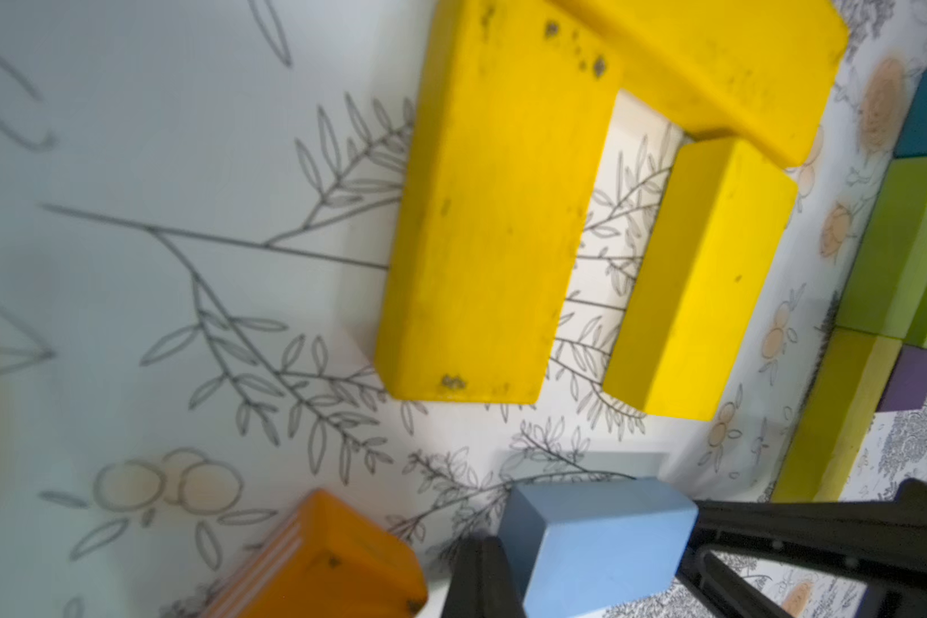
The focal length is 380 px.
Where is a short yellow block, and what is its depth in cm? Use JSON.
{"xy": [857, 363], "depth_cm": 15.0}
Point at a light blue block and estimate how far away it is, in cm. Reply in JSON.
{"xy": [592, 541], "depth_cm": 9.4}
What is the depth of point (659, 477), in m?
0.127
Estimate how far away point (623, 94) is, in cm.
8.2
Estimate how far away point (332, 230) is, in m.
0.063
